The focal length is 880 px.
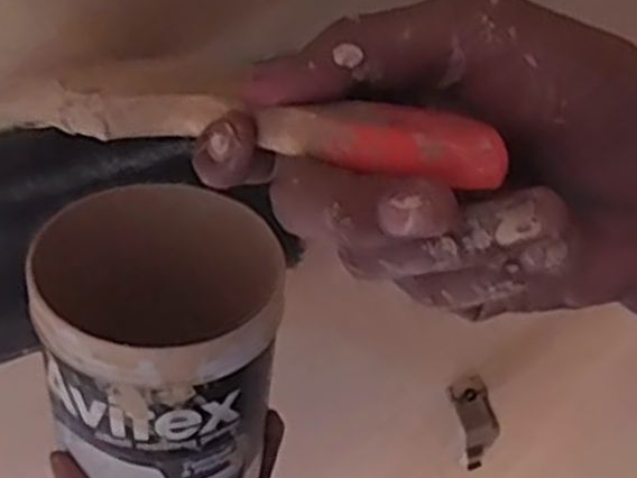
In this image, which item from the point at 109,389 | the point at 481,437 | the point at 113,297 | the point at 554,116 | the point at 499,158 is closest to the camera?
the point at 499,158

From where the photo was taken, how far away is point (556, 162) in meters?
0.22

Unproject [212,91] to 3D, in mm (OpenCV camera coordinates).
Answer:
(-31, -42, 259)

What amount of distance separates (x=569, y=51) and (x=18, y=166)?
25.5 centimetres

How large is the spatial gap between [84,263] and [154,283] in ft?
0.10

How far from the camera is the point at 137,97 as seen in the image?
266mm

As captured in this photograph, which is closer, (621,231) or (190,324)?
(621,231)

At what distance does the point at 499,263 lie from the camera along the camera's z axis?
0.669 ft

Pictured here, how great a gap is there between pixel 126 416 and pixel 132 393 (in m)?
0.02

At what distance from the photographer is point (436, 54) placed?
0.736ft

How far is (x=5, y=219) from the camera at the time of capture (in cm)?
40.7

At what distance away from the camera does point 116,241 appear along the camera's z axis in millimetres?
391

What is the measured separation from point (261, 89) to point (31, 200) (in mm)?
202

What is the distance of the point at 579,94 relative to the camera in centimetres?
21.5

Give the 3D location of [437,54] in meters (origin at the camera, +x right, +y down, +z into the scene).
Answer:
(0.030, -0.046, 0.224)

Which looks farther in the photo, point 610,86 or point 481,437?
point 481,437

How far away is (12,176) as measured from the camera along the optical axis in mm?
388

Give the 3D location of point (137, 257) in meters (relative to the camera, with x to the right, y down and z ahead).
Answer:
(-0.081, 0.009, 0.394)

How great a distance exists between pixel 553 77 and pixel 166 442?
0.747ft

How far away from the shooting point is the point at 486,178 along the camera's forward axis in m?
0.20

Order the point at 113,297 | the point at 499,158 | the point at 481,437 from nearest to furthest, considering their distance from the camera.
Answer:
1. the point at 499,158
2. the point at 113,297
3. the point at 481,437

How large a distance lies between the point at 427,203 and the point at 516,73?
5.0 centimetres
